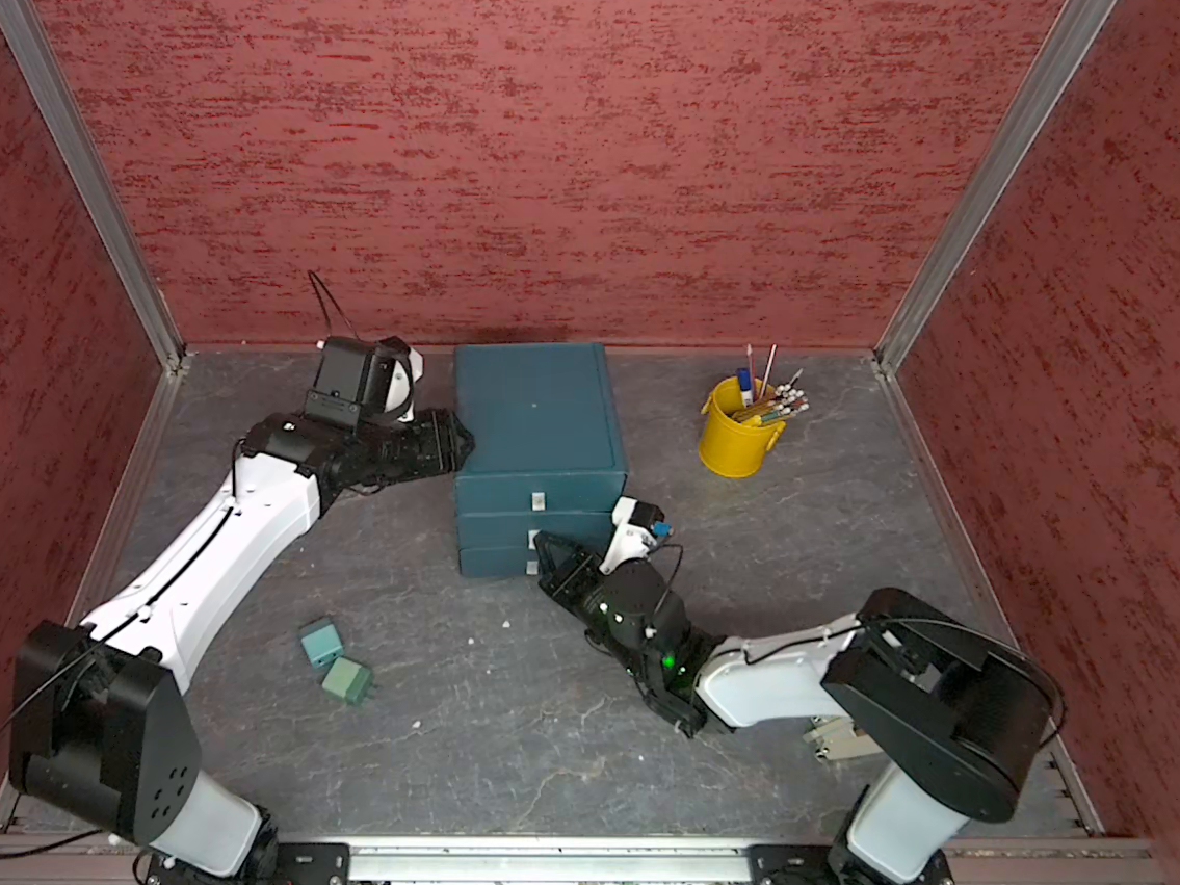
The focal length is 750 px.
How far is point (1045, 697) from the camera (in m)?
0.487
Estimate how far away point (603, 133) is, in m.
0.970
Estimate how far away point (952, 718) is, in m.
0.472
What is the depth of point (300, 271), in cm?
115.2
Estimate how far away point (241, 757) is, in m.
0.836
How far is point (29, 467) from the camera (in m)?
0.902
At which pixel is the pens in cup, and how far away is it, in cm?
(770, 401), 95.6 cm
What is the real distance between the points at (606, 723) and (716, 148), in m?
0.736
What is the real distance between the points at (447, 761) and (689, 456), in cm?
54.0
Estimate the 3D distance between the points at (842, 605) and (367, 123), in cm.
86.5
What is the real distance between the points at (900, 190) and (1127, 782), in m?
0.753
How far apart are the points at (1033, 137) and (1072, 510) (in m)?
0.466
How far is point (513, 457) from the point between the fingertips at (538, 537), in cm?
11.8
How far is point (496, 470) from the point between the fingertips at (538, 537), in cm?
11.9
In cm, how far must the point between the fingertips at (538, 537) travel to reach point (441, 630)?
17.6
